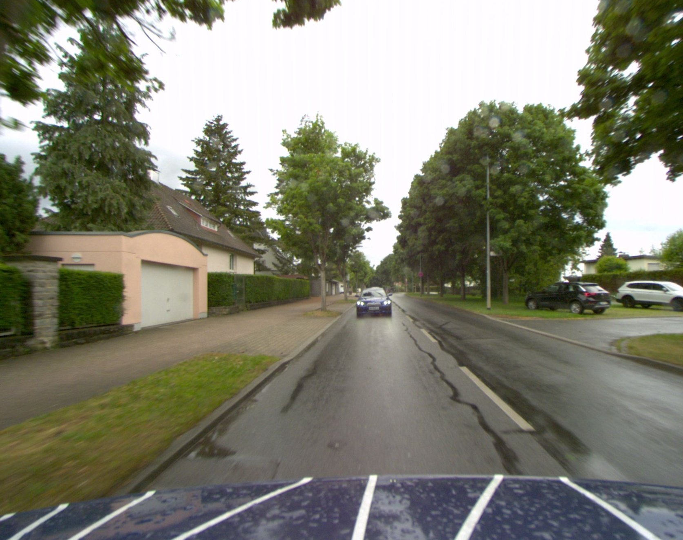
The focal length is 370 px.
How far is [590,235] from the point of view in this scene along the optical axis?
20.3m

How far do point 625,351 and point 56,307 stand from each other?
43.0 feet

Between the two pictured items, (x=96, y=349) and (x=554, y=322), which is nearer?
(x=96, y=349)

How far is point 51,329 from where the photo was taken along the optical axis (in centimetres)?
897

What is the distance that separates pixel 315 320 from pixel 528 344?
10253 mm

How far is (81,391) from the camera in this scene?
5971 mm

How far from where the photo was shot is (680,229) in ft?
104

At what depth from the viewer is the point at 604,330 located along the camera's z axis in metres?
10.7

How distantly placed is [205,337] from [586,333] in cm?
1147

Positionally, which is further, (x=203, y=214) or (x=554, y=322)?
(x=203, y=214)

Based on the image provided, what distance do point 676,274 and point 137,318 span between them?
40369 millimetres

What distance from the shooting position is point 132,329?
38.9ft

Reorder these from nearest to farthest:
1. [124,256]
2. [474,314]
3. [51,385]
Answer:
[51,385] < [124,256] < [474,314]

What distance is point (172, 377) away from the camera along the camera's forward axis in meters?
6.68

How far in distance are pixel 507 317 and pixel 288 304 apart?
1818 cm

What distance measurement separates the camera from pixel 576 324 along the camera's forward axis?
1235cm

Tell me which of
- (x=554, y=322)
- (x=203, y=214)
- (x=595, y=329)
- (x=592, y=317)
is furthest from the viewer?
(x=203, y=214)

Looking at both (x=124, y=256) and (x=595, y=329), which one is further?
(x=124, y=256)

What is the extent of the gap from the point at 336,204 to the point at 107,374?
14.0 meters

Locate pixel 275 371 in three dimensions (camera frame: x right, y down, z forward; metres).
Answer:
(-1.21, 1.92, 7.00)

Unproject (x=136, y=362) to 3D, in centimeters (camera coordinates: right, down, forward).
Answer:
(-426, 195, 813)

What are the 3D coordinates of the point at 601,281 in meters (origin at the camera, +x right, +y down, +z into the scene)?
(29.04, 1.25, 38.78)

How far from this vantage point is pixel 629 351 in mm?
7308
